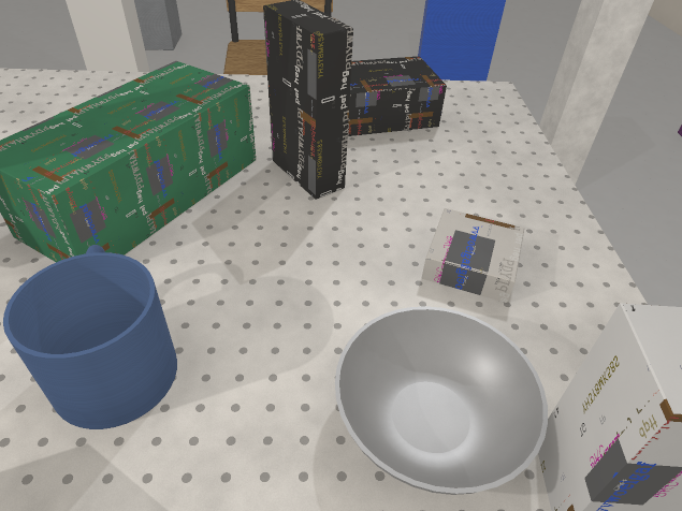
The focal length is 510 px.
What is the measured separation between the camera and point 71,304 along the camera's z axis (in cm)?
37.9

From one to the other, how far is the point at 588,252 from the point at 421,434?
0.275 meters

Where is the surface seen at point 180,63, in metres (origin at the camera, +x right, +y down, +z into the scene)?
(-0.179, -0.215, 0.575)

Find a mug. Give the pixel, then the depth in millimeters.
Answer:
(86,320), 396 millimeters

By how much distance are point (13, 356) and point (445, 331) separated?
0.335 meters

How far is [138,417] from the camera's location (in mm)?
362

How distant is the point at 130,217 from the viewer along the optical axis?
0.470m

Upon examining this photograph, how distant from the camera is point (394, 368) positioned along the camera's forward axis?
0.392m

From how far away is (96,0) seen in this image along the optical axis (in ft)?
6.703

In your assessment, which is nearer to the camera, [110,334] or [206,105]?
[110,334]

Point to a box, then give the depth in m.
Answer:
[394,96], 0.634 m

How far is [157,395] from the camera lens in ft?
1.206

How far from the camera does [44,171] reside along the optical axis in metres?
0.416

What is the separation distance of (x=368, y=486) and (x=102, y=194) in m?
0.314

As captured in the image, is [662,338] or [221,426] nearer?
[662,338]

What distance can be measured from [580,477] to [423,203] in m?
0.328

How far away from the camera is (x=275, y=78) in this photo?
1.721 feet

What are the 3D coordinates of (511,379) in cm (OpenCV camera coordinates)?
(12.3, 8.9, 36.9)

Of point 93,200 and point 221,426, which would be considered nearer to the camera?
point 221,426
